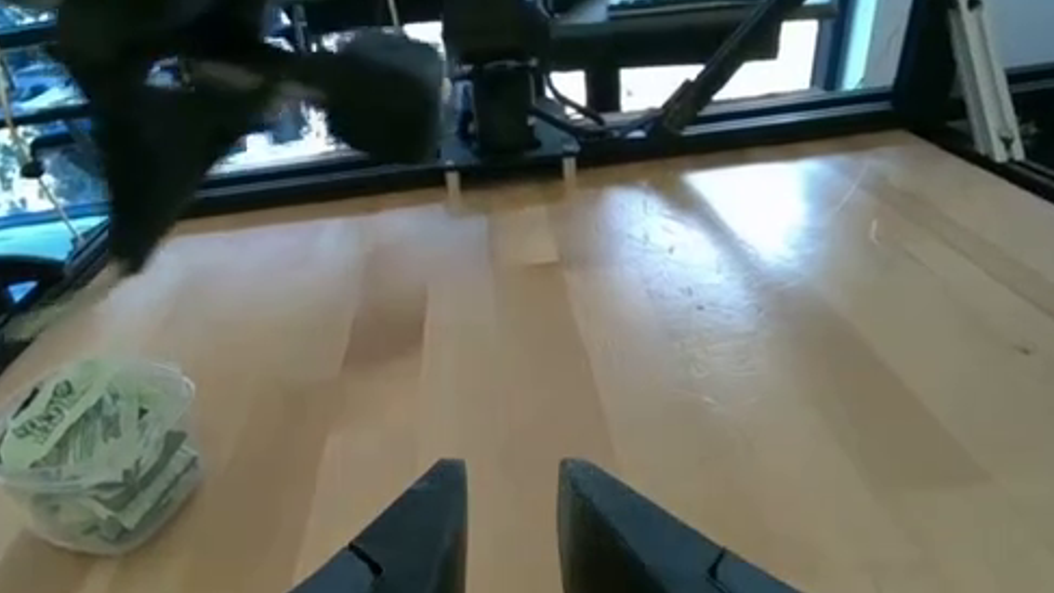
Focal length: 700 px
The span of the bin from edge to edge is 86 mm.
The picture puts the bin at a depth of 294 mm.
